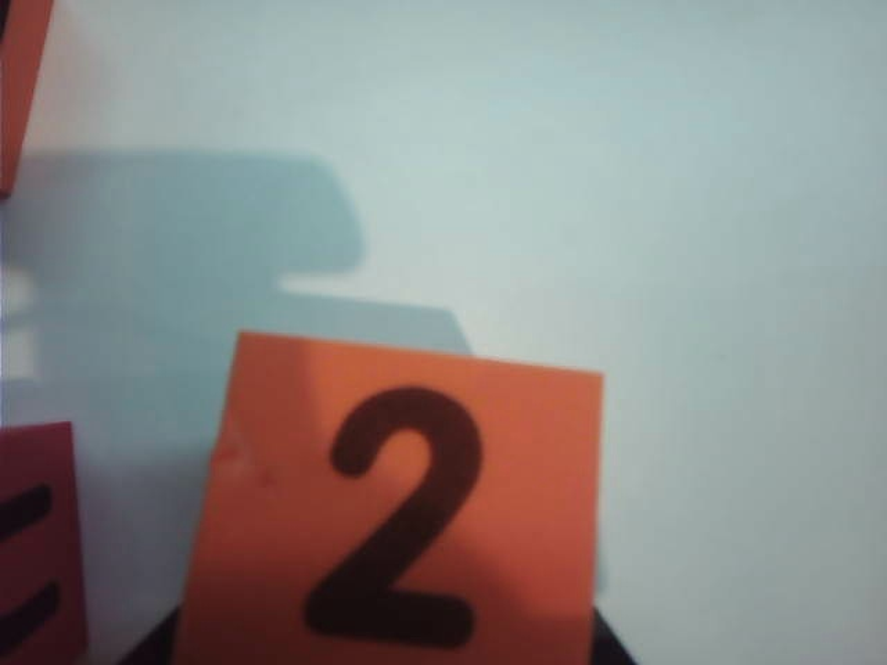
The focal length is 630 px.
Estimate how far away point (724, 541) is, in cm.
16.8
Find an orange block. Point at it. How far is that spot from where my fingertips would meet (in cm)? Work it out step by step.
Where the fingertips would meet: at (393, 586), depth ≈ 9.5 cm
Orange block: at (402, 498), depth ≈ 7.5 cm
Ahead = object depth − fingertip depth = 7.5 − 9.5 = -2.0 cm
Right of the fingertips ≈ 0.3 cm
Down from the fingertips ≈ -1.8 cm
Straight-line distance = √(ahead² + right² + down²) = √((-2.0)² + 0.3² + (-1.8)²) = 2.7 cm
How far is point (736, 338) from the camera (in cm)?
17.1
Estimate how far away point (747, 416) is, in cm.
17.1
